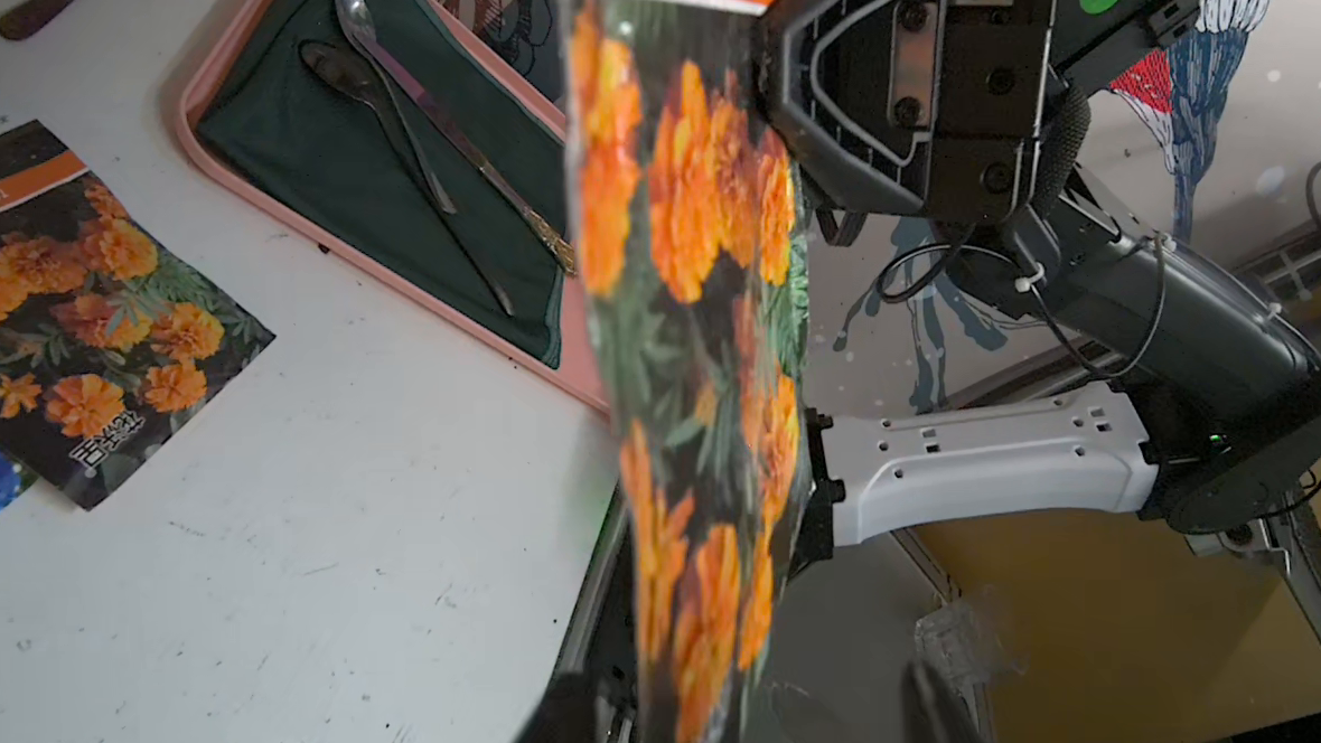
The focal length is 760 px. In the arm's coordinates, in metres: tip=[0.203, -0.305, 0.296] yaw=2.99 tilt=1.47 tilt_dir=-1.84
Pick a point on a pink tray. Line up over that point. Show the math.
Pink tray: at (184, 104)
Where the gripper would land: (722, 707)
Error right in the image ≈ -0.135 m
Error up in the image ≈ 0.311 m
Image right, in the arm's axes = (cos(yaw), sin(yaw)) = (cos(2.99), sin(2.99)) = (-0.989, 0.151)
Image up, in the arm's axes = (-sin(yaw), cos(yaw)) = (-0.151, -0.989)
Move = error right · image right + error up · image up = -0.135 · (-0.989, 0.151) + 0.311 · (-0.151, -0.989) = (0.087, -0.328) m
Target = tip + move = (0.203, -0.305) + (0.087, -0.328) = (0.290, -0.633) m
Distance to move = √(0.087² + (-0.328)²) = 0.339 m
Already lined up (within 0.02 m)? 0.339 ≥ 0.02, so no
